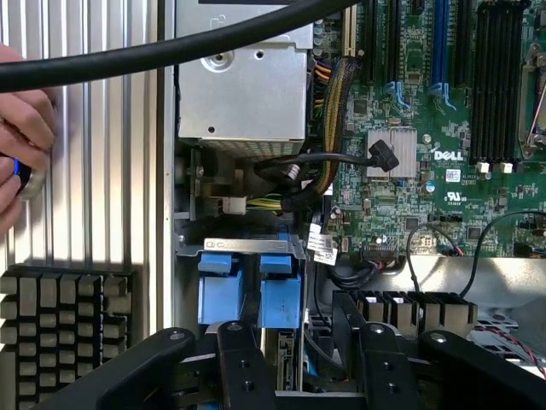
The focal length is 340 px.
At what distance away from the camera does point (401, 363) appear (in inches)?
3.39

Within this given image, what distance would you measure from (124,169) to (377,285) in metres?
0.276

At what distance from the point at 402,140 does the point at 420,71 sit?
0.223 feet

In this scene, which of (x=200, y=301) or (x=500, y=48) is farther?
(x=500, y=48)

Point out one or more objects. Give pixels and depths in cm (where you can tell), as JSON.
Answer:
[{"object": "silver metal box", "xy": [242, 95], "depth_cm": 16.2}, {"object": "disk", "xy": [280, 295], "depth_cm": 17.8}, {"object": "black cable", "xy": [171, 50]}]

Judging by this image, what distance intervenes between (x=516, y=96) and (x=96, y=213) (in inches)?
16.39

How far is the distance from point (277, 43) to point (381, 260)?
0.726 ft

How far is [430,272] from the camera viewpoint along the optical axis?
1.063 feet

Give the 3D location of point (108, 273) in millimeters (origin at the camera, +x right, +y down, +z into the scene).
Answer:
(-158, 63, 321)

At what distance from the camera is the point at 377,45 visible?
0.299 metres

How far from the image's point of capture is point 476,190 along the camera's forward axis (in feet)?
1.017

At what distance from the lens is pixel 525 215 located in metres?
0.310

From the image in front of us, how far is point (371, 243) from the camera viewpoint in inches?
12.40

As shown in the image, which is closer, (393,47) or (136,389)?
(136,389)

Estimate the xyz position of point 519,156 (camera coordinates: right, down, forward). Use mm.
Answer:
(228, -48, 307)

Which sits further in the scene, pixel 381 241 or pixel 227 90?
pixel 381 241

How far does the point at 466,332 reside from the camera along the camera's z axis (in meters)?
0.240

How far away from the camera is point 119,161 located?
0.337 m
